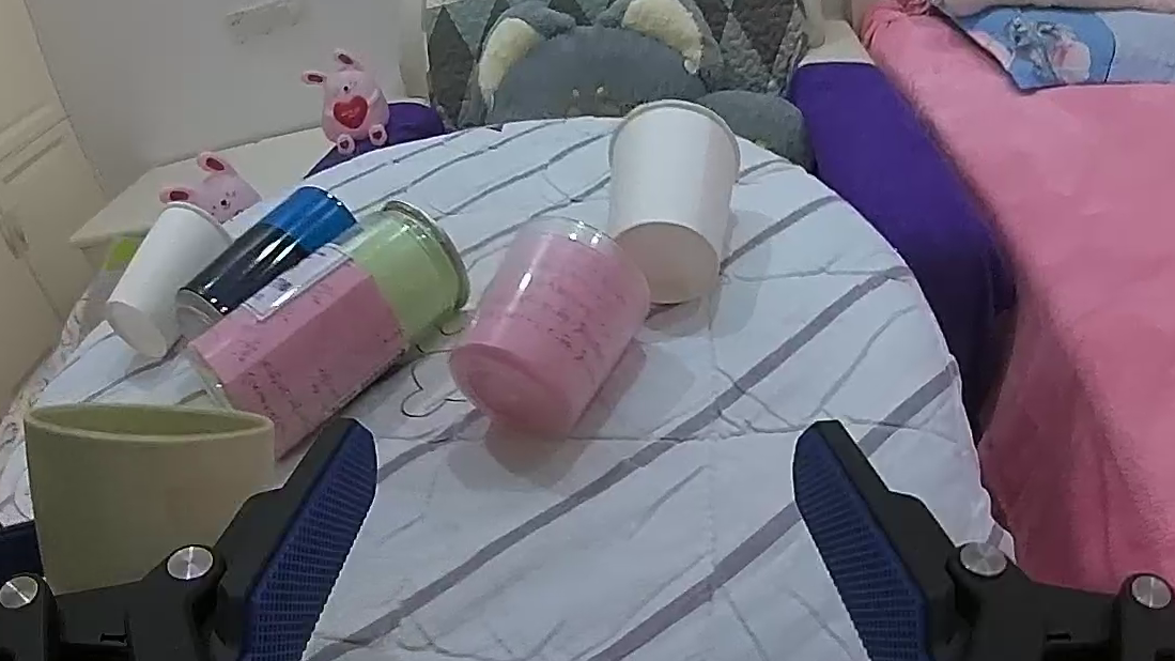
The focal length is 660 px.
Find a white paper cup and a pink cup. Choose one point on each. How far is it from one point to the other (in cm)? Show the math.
White paper cup: at (674, 150), depth ≈ 31.3 cm
Pink cup: at (554, 324), depth ≈ 23.8 cm
Gap in the image plane ≈ 9.3 cm
Depth gap = 31.3 - 23.8 = 7.5 cm
Straight-line distance = sqrt(gap in the image plane^2 + depth gap^2) = sqrt(9.3^2 + 7.5^2) = 11.9 cm
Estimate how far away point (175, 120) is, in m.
1.532
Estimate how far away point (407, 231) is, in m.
0.307
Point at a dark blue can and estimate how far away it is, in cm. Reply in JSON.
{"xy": [311, 217], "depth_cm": 35.3}
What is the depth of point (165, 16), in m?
1.352
